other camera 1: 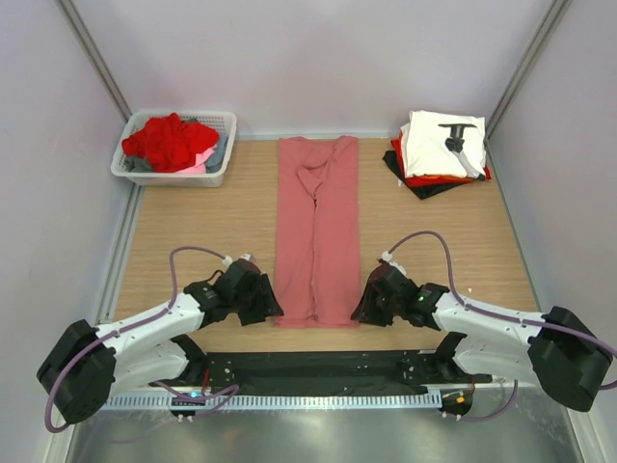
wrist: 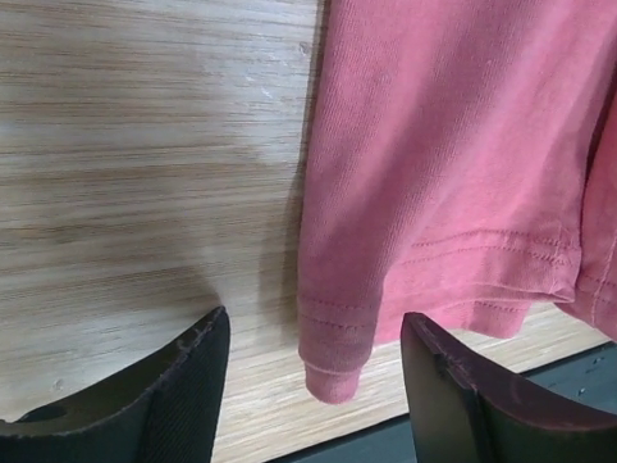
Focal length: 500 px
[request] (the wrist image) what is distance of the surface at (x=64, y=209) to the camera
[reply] 11.4 cm
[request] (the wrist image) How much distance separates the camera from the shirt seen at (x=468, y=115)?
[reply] 13.5 cm
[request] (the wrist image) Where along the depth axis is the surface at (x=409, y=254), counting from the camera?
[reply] 16.3 cm
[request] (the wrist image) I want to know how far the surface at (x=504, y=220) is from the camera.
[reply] 17.7 cm
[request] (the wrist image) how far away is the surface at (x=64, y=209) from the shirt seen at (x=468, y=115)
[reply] 10.3 cm
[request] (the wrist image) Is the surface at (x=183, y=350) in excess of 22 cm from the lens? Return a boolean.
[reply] false
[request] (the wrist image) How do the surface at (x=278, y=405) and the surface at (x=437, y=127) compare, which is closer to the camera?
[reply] the surface at (x=437, y=127)
